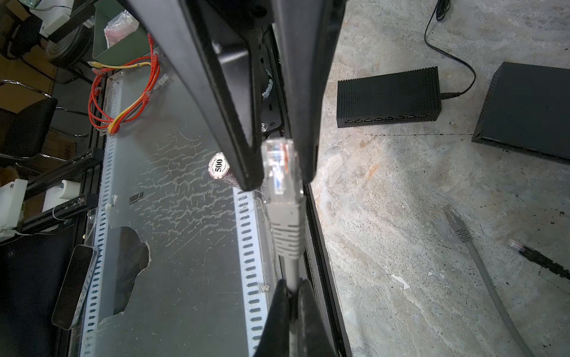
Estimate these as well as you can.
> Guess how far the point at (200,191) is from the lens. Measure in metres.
0.394 metres.
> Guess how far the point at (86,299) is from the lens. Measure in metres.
0.422 metres.
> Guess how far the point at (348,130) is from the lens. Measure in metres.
0.331 metres.
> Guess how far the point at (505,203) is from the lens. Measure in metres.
0.243 metres.
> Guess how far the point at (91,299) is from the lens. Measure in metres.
0.417 metres.
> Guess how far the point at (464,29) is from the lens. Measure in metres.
0.312 metres.
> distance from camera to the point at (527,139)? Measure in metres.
0.232 metres.
